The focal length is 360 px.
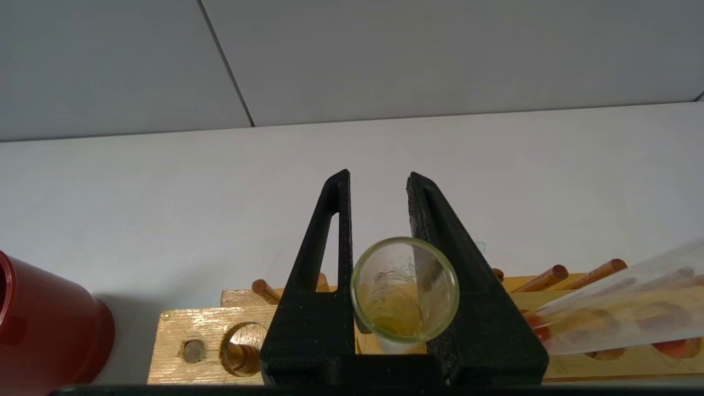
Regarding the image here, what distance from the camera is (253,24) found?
0.799 ft

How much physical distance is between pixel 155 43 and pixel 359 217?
0.198m

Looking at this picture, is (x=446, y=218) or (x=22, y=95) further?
(x=22, y=95)

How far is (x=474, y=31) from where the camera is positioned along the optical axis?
0.834ft

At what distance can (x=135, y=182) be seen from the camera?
31.9 cm

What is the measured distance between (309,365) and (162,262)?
0.253 meters

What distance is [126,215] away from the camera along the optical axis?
0.301 metres

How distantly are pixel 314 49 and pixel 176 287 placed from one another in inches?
8.12

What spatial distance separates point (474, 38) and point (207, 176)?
246mm

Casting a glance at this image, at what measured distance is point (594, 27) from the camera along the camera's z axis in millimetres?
253

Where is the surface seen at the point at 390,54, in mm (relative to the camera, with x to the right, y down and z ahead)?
(32, -107, 269)

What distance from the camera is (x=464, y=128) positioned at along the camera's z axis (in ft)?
1.065

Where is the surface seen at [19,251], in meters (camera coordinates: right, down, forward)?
(-0.272, 0.046, 0.291)

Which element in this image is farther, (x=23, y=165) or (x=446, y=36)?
(x=23, y=165)

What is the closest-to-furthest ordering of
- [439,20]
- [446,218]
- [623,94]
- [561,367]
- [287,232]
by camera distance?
[446,218] → [561,367] → [439,20] → [287,232] → [623,94]

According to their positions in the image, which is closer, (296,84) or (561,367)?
(561,367)

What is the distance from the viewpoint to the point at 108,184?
319mm

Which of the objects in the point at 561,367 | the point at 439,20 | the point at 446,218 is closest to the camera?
the point at 446,218

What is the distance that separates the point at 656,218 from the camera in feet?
0.878

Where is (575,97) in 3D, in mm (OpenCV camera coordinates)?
(204, -88, 316)

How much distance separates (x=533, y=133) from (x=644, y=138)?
9.3 cm

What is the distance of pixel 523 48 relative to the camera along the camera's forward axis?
0.880ft

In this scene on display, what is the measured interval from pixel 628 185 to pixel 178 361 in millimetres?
338
